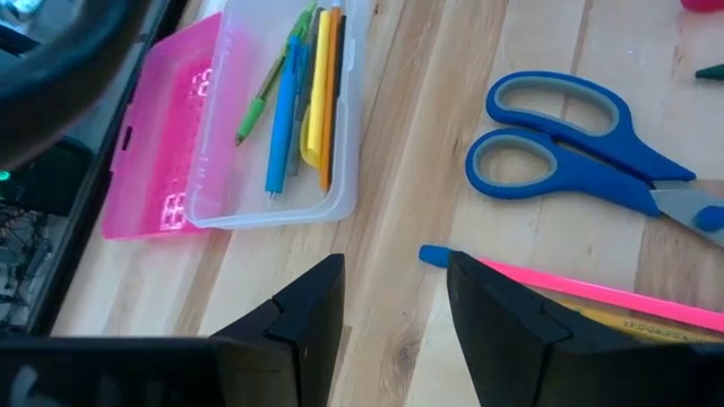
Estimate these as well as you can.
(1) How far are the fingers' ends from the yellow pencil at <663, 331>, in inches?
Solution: Around 4.8 inches, I'd say.
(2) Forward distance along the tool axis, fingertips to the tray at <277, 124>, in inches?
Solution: About 7.2 inches along the axis.
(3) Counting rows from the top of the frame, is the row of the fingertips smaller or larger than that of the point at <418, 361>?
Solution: The row number is smaller for the fingertips.
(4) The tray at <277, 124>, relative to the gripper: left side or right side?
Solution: Left, I think.
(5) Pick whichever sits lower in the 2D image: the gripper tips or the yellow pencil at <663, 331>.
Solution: In the 2D image, the yellow pencil at <663, 331> appears lower than the gripper tips.
